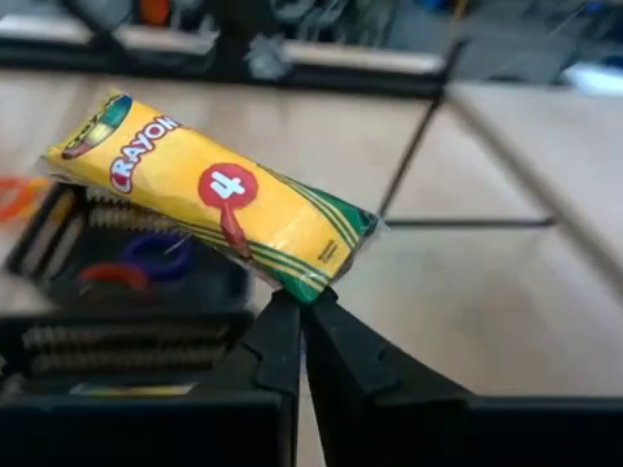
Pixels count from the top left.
Question: How wide do my fingers need to spread to hold the yellow packet?
Answer: 2.4 centimetres

Question: How long is the yellow packet at its longest point?
Answer: 8.0 centimetres

